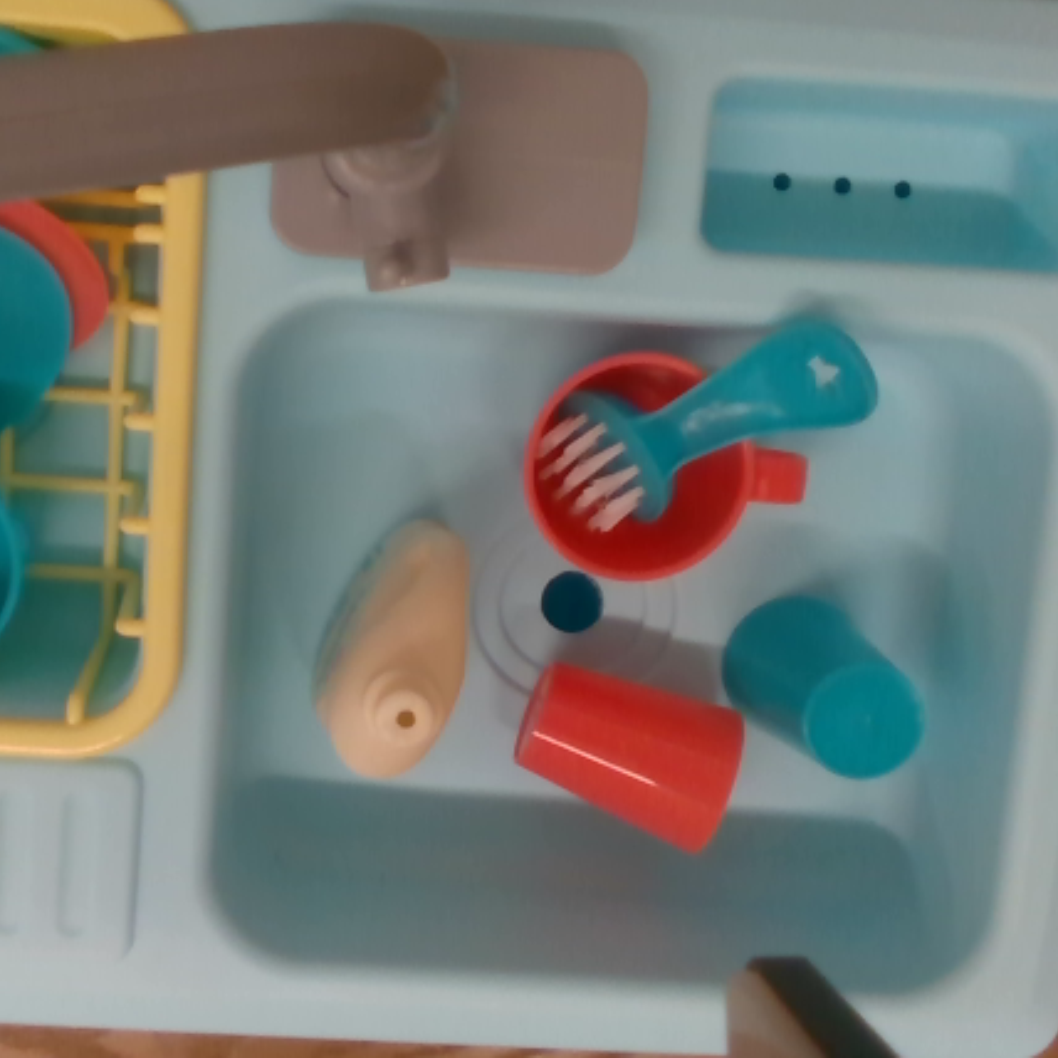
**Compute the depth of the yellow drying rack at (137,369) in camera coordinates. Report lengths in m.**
Roughly 0.413 metres from the viewpoint.

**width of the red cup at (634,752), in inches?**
Best guess: 1.4 inches.

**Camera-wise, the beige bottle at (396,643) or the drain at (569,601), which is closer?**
The beige bottle is the nearer one.

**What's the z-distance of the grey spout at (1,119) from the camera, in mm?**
I'd estimate 183 millimetres.

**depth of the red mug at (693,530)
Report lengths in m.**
About 0.395 metres.

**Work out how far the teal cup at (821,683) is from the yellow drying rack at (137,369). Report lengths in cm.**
I'd say 19.8 centimetres.

